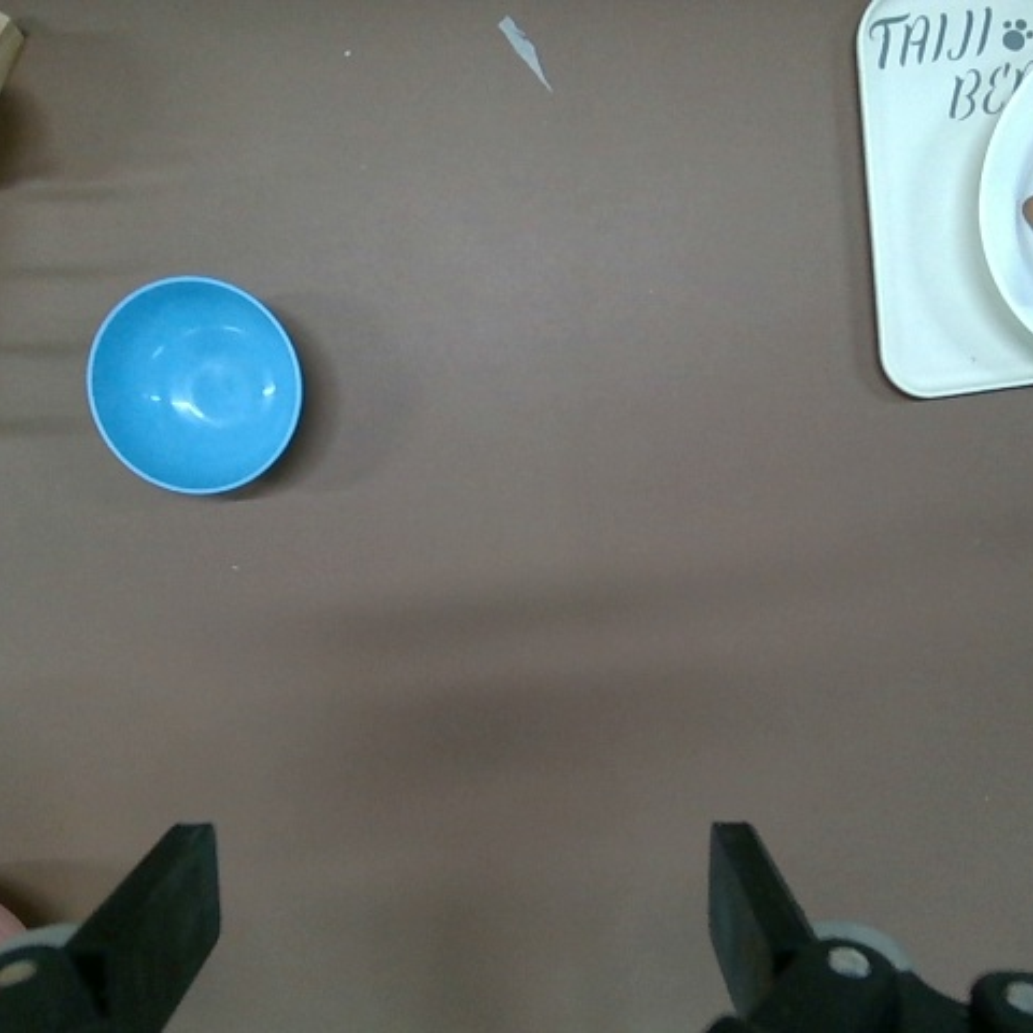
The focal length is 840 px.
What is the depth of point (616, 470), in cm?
58.0
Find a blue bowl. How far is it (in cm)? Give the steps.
Location: (194, 375)
Endpoints: (195, 278), (195, 493)
Size in pixels = 493 − 278 = 215 px
Physical size ≈ 13.7 cm
Distance = focal length × physical size / size in pixels = 840 × 13.7 / 215 = 53.5 cm
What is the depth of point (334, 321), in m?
0.567
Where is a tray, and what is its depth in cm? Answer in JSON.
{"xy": [939, 65], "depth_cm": 54.9}
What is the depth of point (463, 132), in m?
0.551
